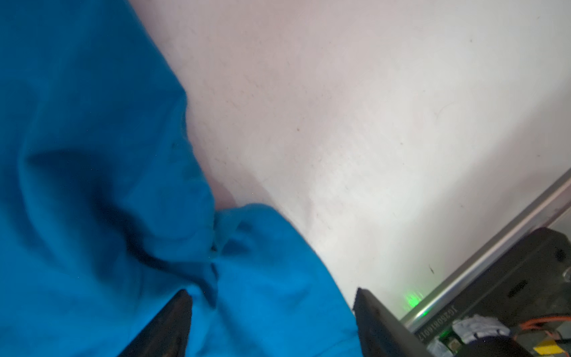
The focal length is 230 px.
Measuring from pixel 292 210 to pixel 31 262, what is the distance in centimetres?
12.1

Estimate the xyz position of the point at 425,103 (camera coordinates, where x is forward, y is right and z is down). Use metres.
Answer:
(0.132, 0.078, -0.040)

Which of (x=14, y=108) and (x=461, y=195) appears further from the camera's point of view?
(x=461, y=195)

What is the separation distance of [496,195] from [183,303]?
7.59 inches

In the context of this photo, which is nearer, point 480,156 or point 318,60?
point 318,60

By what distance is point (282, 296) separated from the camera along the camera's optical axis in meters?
0.14

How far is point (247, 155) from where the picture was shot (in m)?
0.12

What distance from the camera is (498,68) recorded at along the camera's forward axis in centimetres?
13.5

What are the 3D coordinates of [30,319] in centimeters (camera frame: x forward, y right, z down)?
(9.6, -11.7, 6.1)

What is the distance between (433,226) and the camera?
0.503 feet

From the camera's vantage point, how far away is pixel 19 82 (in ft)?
0.26

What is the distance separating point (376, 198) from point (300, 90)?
7.6 centimetres

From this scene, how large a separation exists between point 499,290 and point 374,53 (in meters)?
0.17

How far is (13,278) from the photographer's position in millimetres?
90

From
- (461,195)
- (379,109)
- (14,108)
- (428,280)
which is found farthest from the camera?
(428,280)

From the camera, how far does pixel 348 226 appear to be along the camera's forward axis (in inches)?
5.59

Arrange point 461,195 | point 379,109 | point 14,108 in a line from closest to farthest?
point 14,108 < point 379,109 < point 461,195

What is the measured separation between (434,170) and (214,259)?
0.458 ft

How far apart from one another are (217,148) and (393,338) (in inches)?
3.96

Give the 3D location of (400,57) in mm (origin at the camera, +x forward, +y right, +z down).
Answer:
(123, 60, -60)

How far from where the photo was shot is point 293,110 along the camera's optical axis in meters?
0.12

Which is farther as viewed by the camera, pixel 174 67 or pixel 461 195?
pixel 461 195

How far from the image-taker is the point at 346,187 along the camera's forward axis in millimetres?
136
